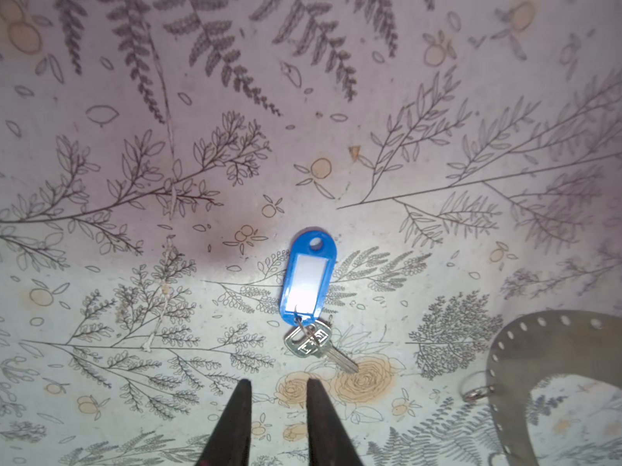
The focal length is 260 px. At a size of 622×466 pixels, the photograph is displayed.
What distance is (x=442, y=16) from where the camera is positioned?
10.4 centimetres

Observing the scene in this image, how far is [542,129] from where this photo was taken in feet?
0.426

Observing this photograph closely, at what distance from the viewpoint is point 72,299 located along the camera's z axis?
10.6 cm

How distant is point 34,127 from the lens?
0.082 metres

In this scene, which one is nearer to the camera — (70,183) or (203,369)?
(70,183)

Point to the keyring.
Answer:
[307,286]

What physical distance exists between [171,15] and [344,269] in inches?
4.54

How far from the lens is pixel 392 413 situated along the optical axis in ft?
0.603

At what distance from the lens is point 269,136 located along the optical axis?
103 millimetres

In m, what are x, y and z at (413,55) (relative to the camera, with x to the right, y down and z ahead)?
(0.037, -0.062, 0.106)

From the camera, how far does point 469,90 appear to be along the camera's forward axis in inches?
4.55

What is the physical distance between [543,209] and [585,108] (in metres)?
0.043

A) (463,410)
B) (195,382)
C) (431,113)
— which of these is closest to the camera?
(431,113)

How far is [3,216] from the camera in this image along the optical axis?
0.290ft

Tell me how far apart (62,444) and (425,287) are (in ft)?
0.746

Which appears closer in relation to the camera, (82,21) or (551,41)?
(82,21)

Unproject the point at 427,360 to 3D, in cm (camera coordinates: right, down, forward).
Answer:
(7.2, 7.6, 17.1)

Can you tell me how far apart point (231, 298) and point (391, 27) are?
0.122 meters
